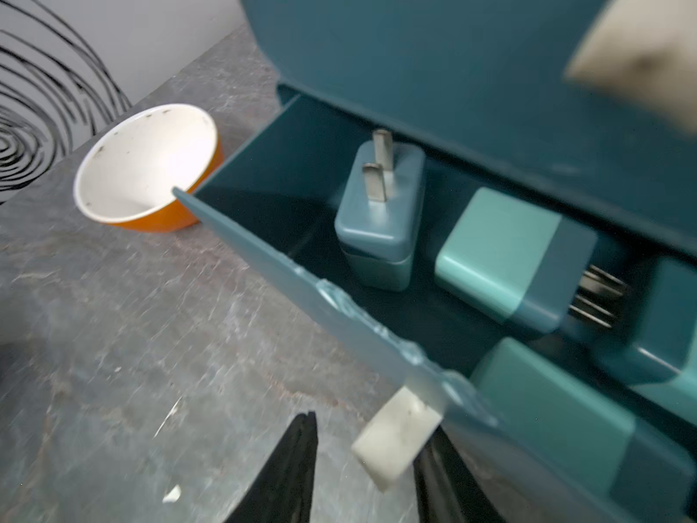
(1) Taking depth into account, what's the distance between the table located at column 112, row 361 and the spot at pixel column 54, row 434? I need it in centimetres. Format: JSON
Solution: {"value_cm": 5}
(2) Taking depth into account, what's the distance between the spot at pixel column 148, row 410 and the spot at pixel column 159, row 492? I need it in centimetres. Format: JSON
Solution: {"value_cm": 5}
(3) Taking depth into account, what's the distance between the spot at pixel column 16, row 49 and the spot at pixel column 223, row 299? I need it in centimetres. Format: JSON
Solution: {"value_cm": 38}
(4) Taking depth into account, what's the distance between the spot at pixel column 234, row 101 and the spot at pixel column 208, row 63? I need it in centimetres. Format: JSON
Solution: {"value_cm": 10}
(5) Tell me the distance from the viewpoint to the table located at column 112, row 361. I need it in centimetres. Format: JSON
Solution: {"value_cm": 24}
(6) Is distance camera to the spot at pixel column 234, row 101 smaller than 50 cm? Format: JSON
Solution: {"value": true}
